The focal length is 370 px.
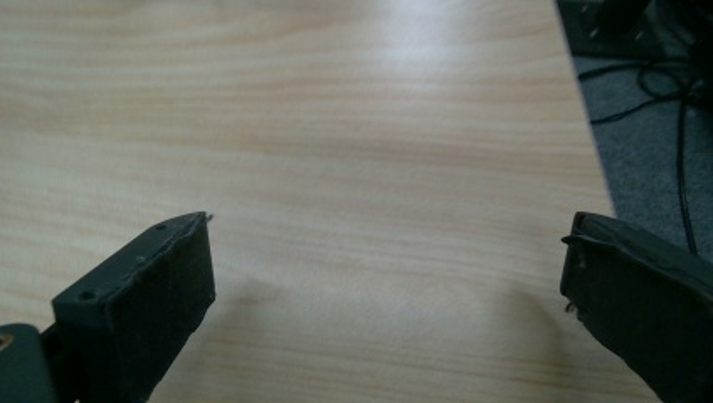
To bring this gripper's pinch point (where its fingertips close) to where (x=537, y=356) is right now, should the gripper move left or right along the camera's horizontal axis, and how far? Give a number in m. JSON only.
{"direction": "right", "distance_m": 0.038}

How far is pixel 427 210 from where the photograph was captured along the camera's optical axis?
0.12 metres

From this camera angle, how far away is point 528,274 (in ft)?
0.35

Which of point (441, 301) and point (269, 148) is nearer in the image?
point (441, 301)

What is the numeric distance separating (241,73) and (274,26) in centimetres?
3.3

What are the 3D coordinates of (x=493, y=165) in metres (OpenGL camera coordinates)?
(0.047, 0.012, -0.125)

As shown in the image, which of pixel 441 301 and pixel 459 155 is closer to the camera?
pixel 441 301

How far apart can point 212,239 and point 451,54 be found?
12.0 centimetres

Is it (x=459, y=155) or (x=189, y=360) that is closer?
(x=189, y=360)

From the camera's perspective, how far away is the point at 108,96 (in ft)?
0.47

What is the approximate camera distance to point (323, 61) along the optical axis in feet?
0.50

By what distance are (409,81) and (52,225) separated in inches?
5.28

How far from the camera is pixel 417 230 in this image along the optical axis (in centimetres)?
11.3

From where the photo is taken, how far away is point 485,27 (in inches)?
6.44

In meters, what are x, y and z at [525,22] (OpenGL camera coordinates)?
(0.077, 0.081, -0.165)

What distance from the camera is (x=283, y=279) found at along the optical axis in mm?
106

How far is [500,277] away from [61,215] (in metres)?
0.14

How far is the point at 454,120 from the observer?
0.446 feet

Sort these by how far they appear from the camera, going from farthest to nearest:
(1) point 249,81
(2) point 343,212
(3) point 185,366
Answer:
1. (1) point 249,81
2. (2) point 343,212
3. (3) point 185,366

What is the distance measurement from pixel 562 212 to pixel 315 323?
0.276 feet

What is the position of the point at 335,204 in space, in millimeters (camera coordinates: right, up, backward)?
(-7, -1, -118)

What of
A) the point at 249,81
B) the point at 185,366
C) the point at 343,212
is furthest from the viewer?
the point at 249,81

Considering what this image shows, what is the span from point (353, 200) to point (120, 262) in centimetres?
6.9

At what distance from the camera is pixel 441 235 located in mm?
112

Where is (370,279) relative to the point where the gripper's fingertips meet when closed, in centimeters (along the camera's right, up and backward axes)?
(-0.5, -1.6, 0.7)

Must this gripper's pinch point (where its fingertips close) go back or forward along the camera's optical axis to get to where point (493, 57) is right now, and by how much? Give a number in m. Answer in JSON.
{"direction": "forward", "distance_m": 0.041}

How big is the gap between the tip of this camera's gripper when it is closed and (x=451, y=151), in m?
0.04
